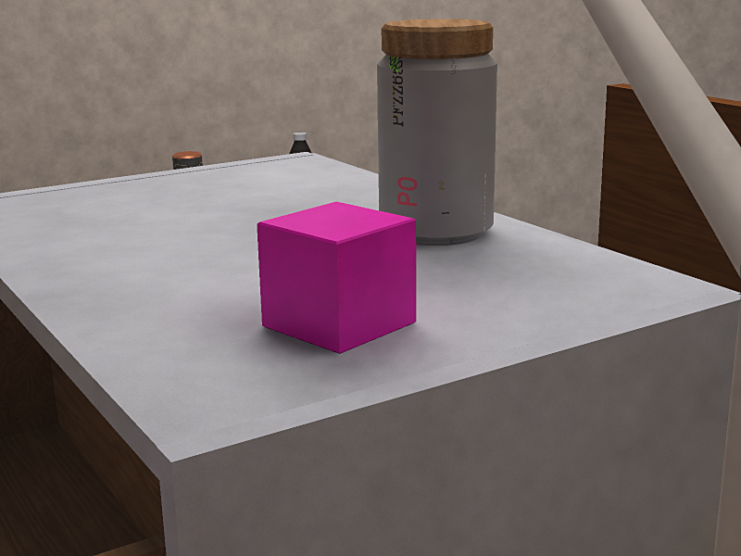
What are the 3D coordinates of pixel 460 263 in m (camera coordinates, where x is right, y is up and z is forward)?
(0.044, 0.007, 0.497)

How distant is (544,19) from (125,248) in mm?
2789

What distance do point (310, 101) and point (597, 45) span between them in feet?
3.00

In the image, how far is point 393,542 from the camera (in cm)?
36.9

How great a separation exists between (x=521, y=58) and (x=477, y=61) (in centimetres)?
274.3

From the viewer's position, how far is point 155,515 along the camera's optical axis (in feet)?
1.73

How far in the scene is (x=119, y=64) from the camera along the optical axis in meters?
2.94

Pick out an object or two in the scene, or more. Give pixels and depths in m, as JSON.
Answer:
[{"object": "jar", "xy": [438, 127], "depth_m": 0.501}]

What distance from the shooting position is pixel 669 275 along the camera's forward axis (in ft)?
1.56

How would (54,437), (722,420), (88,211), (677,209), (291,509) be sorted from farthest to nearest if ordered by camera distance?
(677,209) > (54,437) > (88,211) > (722,420) > (291,509)

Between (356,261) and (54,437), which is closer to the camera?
(356,261)

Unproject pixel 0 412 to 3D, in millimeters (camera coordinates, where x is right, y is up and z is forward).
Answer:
(-238, -87, 660)

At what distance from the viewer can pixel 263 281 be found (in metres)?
0.41

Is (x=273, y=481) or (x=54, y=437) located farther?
(x=54, y=437)

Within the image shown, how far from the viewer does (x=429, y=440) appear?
1.198ft

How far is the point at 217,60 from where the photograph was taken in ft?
9.81

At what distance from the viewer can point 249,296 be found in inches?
17.93

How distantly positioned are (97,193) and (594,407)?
1.218 feet
